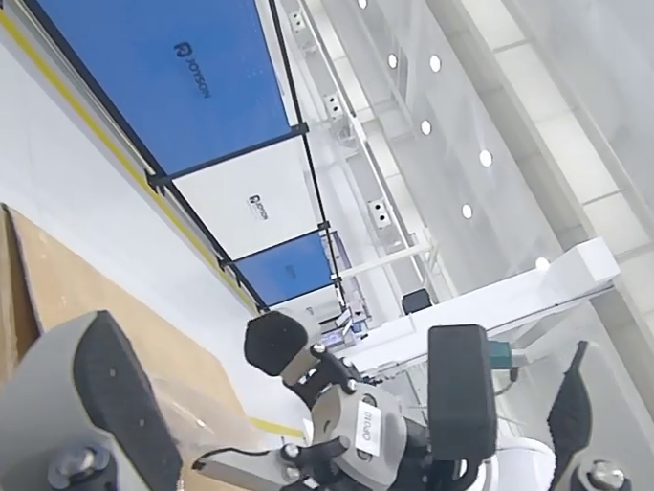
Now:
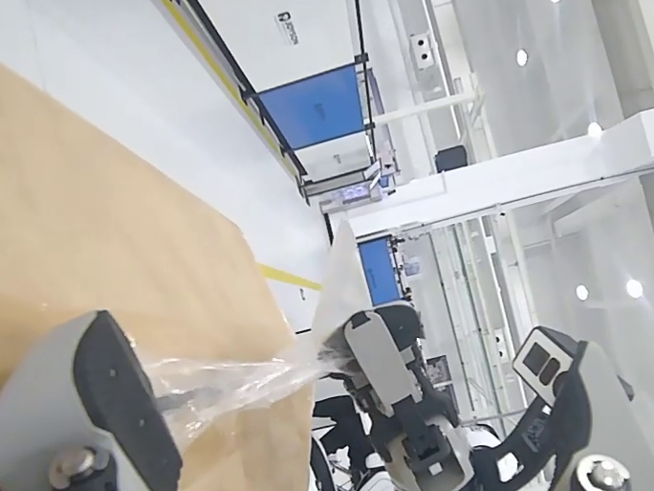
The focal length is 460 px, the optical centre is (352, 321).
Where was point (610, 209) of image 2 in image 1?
[571, 331]
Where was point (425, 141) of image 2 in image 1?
[391, 288]
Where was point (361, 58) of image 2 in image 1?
[324, 225]
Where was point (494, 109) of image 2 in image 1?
[450, 255]
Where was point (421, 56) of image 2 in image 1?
[379, 218]
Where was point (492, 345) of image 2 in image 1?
hidden
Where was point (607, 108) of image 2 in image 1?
[548, 245]
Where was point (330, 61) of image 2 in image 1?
[297, 230]
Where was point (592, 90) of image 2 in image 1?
[532, 232]
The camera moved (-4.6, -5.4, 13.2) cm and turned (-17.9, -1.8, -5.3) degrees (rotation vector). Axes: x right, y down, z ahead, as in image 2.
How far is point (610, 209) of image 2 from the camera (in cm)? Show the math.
Match in image 1: (571, 331)
Lens distortion: small
Corrected for the turn = (571, 331) rotated by (17.9, 1.8, 5.3) degrees = (602, 205)
Disparity in x = 602 − 610 = -8 px, too small to triangulate
Estimated depth ≈ 568.8 cm
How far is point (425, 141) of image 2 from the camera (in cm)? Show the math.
Match in image 1: (391, 288)
Lens distortion: small
Corrected for the turn = (391, 288) rotated by (17.9, 1.8, 5.3) degrees = (419, 140)
Disparity in x = 419 − 425 = -6 px, too small to triangulate
Estimated depth ≈ 638.2 cm
